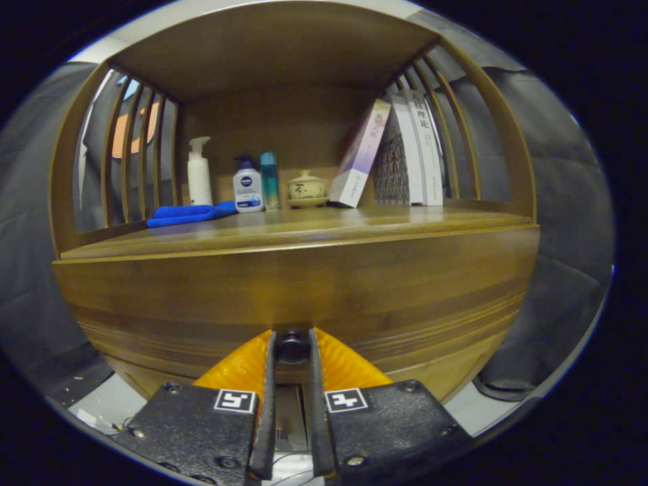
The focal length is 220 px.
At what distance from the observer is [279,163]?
51.4 cm

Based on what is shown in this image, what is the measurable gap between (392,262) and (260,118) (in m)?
0.565

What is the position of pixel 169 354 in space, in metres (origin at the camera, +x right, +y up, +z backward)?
(-0.121, -0.105, -0.118)

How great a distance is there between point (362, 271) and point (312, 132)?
524 millimetres

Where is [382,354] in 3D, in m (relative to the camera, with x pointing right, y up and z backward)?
(0.047, -0.094, -0.138)

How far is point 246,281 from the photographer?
114 mm

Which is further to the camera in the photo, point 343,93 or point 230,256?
point 343,93

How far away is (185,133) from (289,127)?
0.972 feet

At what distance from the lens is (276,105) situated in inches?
18.23

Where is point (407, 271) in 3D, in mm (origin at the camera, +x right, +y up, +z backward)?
(51, -20, -125)

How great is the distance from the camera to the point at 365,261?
0.120 meters

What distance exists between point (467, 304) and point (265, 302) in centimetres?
15.4

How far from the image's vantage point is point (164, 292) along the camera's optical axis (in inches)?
4.29

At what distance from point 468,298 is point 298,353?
0.445 feet

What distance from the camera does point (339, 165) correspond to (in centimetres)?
52.4

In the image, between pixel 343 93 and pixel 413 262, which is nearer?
pixel 413 262

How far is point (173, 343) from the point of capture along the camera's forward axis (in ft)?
0.384

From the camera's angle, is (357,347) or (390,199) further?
(390,199)

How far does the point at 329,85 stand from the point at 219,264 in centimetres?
59.0

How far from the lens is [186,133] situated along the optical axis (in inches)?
17.21

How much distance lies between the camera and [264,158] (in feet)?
1.502
